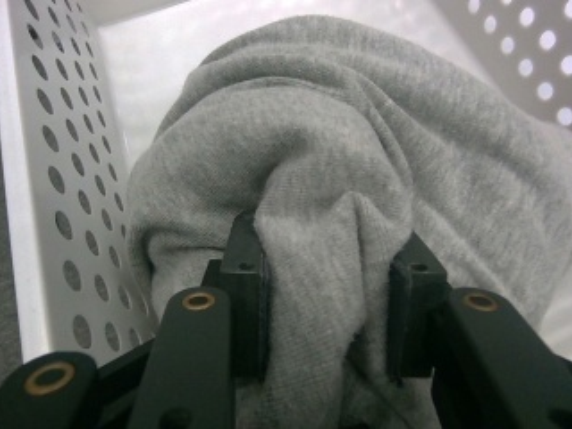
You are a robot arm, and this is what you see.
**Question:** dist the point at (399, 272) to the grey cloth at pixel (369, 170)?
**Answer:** around 0.022 metres

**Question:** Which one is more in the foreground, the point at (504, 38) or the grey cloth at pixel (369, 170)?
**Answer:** the grey cloth at pixel (369, 170)

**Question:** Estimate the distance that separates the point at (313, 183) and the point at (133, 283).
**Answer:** around 0.085 metres

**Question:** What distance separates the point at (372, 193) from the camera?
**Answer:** around 0.084 metres

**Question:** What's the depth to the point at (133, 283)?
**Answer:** around 0.136 metres

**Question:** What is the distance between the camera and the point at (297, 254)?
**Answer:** around 0.079 metres

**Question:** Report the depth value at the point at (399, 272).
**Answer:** around 0.077 metres

